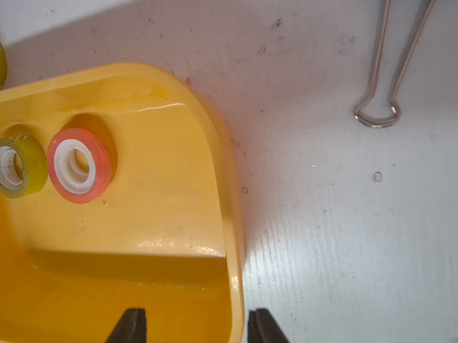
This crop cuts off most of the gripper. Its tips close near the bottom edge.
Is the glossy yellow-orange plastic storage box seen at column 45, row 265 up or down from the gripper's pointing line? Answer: Down.
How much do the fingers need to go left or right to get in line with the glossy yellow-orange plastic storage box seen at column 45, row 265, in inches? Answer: 6.1 inches left.
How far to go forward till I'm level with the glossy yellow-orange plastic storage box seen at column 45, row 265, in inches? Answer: 5.4 inches.
